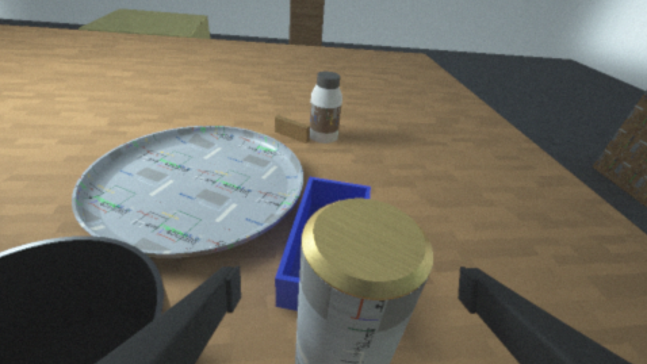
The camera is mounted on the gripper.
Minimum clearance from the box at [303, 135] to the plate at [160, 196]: 4.2 cm
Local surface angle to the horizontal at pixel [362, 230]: 0 degrees
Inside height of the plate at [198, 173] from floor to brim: 1.5 cm
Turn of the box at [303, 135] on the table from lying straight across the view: 30 degrees
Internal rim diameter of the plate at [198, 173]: 21.3 cm
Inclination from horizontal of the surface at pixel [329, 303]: 90 degrees
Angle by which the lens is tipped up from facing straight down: 54 degrees
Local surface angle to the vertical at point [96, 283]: 1 degree
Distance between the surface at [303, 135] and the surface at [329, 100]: 6.0 cm
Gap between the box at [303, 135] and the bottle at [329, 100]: 0.7 cm
